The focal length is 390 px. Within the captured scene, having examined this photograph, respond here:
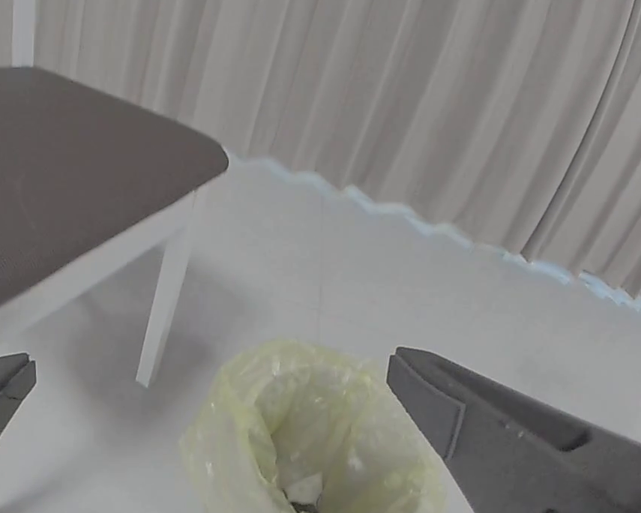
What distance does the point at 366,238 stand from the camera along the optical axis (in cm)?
133.8

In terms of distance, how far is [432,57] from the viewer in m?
1.239

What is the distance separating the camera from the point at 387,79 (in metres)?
1.272

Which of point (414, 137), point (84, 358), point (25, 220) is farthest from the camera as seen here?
point (414, 137)

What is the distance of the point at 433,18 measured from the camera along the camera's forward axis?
1191mm

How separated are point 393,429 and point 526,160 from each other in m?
1.310

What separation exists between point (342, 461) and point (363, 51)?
47.80 inches

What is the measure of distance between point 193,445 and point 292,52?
125.4 cm

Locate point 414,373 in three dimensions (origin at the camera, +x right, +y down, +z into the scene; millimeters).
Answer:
(23, 28, 96)

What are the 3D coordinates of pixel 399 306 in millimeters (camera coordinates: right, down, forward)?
(216, 137, 1101)

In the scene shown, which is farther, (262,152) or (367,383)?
(262,152)

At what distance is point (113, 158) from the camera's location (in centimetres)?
29.4

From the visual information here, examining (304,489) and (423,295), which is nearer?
(304,489)

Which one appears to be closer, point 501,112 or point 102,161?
point 102,161

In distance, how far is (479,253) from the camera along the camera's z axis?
1.604 metres

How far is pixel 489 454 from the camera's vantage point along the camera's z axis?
0.237ft

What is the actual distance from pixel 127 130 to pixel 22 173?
0.143 meters

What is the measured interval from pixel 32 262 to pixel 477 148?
1.513 metres

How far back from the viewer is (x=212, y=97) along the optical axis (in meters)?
1.326

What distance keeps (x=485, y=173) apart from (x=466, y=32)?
0.545 meters

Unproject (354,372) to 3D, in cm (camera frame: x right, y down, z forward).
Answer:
(4.6, 14.7, 51.3)

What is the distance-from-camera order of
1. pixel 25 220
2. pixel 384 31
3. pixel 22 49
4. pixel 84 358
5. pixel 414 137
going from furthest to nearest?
pixel 414 137
pixel 384 31
pixel 84 358
pixel 22 49
pixel 25 220

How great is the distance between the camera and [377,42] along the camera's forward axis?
121.8 centimetres
